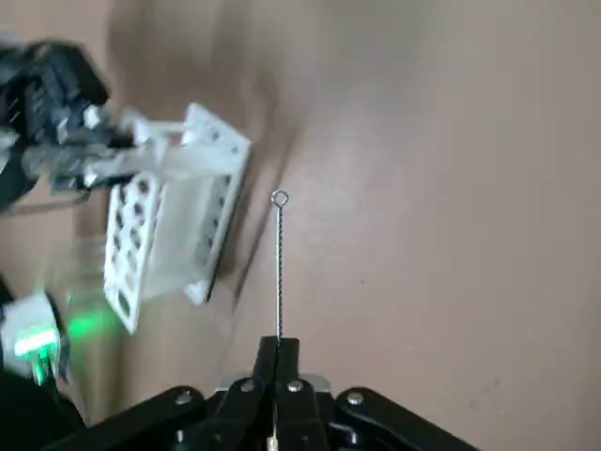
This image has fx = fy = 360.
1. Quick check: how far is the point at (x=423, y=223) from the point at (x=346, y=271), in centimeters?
8.1 centimeters
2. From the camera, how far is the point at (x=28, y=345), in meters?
0.829 meters
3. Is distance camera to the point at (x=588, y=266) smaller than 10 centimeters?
no
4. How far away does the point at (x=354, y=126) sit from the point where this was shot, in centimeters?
28.3 centimeters
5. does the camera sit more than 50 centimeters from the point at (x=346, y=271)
no
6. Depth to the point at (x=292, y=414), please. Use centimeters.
9.1 centimeters
